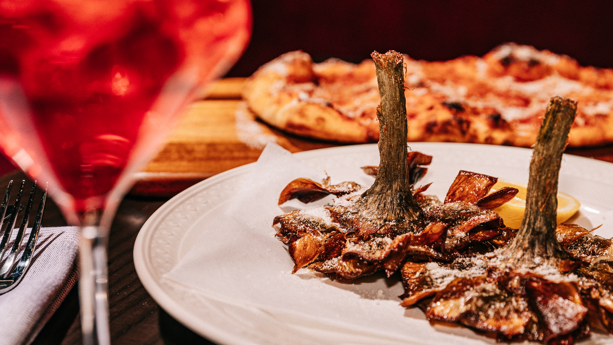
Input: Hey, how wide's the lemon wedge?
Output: Approx. 2.5 centimetres
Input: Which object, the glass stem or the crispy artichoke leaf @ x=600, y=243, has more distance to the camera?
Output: The crispy artichoke leaf
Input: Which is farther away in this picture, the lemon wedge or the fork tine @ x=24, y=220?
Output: The lemon wedge
